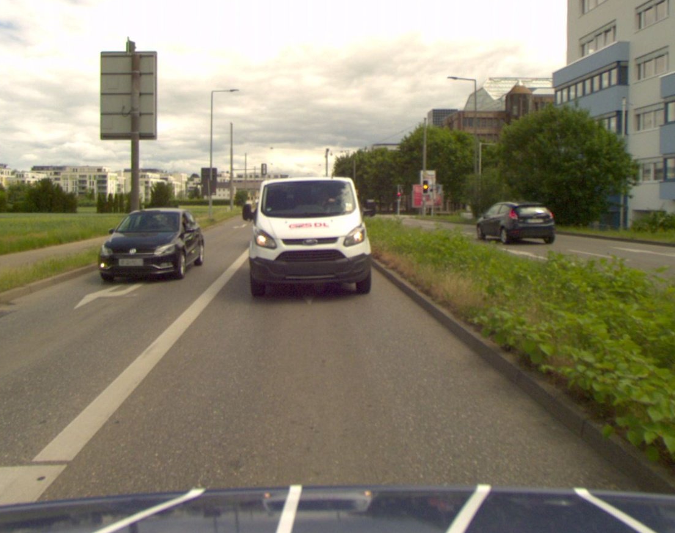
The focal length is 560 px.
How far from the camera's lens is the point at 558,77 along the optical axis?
50.4 meters

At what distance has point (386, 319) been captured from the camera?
7.90 m

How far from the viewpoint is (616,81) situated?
4630cm

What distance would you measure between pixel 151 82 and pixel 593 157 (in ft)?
62.6

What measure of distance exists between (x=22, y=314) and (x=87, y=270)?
13.6 ft

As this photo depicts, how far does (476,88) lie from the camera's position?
37.6m

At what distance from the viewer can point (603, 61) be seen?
43239 millimetres

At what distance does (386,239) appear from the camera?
16179 mm

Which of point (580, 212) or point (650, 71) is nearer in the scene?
point (580, 212)

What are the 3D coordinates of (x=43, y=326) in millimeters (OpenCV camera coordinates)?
(-4212, 842, 7701)

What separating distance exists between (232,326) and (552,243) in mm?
13983

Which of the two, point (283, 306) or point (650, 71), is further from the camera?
point (650, 71)

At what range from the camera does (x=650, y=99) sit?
39401 mm

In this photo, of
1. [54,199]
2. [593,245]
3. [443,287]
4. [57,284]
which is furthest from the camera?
[54,199]

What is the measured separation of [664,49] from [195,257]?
3841 centimetres

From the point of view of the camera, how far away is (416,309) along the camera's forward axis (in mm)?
8152

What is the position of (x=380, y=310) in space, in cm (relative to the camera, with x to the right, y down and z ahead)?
(59, 63, 856)

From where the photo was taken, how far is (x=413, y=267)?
10424 mm

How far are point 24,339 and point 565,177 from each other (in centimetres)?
2380

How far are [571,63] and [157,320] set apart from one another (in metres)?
51.4

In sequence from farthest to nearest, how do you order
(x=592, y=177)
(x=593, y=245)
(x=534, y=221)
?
(x=592, y=177) → (x=593, y=245) → (x=534, y=221)

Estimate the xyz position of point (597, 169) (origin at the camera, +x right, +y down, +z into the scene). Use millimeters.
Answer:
(10988, -4252, 24462)
